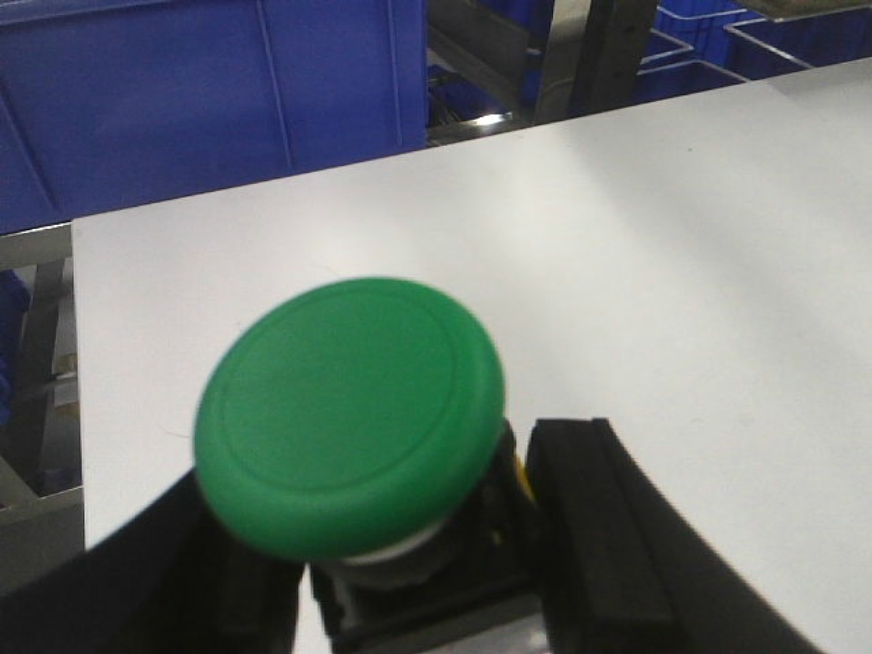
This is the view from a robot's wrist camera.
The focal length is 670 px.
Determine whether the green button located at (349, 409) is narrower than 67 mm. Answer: Yes
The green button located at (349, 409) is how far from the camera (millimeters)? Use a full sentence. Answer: The green button located at (349, 409) appears at a camera distance of 77 mm.
